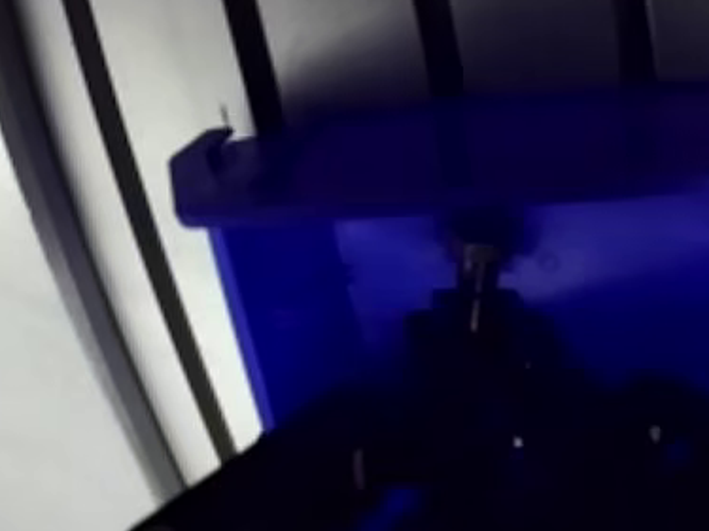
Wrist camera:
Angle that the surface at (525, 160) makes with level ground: 88 degrees
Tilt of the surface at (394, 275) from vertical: 89 degrees
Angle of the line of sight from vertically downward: 29 degrees
